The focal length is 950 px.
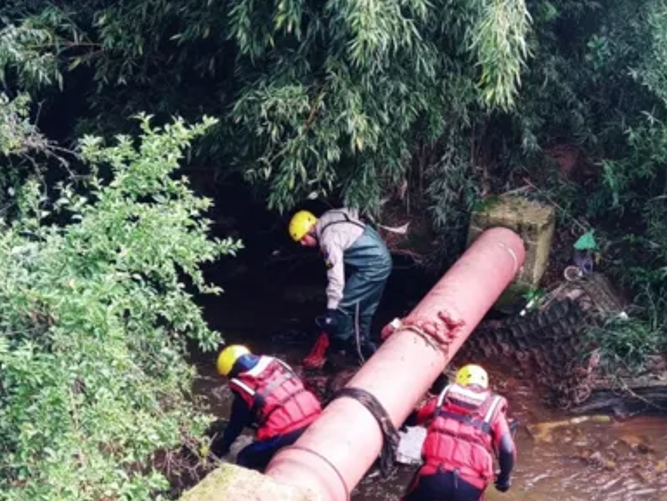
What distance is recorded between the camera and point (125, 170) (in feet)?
15.4

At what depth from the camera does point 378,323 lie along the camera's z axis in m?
8.63

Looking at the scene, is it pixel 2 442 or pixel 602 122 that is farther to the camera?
pixel 602 122

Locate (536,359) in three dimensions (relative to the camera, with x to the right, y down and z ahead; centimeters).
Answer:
(169, 91, 786)

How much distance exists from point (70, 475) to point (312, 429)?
181cm

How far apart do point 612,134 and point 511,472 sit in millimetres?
3621

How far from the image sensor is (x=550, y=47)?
27.9 feet

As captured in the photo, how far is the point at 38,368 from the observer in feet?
12.7

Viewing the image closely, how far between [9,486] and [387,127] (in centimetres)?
401

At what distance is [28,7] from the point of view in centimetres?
711

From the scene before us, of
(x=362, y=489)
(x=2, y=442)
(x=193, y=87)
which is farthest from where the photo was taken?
(x=193, y=87)

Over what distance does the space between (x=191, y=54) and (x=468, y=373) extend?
10.4ft

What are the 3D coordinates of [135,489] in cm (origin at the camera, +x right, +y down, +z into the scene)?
(-94, 114, 451)

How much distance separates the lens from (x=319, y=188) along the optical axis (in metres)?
7.56

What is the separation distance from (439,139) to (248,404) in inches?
125

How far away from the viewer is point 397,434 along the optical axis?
5.94 m

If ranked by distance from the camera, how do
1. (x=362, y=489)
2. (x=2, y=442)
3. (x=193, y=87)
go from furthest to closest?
(x=193, y=87)
(x=362, y=489)
(x=2, y=442)

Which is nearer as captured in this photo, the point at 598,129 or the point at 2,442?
the point at 2,442

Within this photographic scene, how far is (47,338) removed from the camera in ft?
13.7

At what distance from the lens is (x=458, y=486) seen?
560 cm

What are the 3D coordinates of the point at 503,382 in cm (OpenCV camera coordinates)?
(139, 108, 771)

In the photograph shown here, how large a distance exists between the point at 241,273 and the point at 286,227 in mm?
644
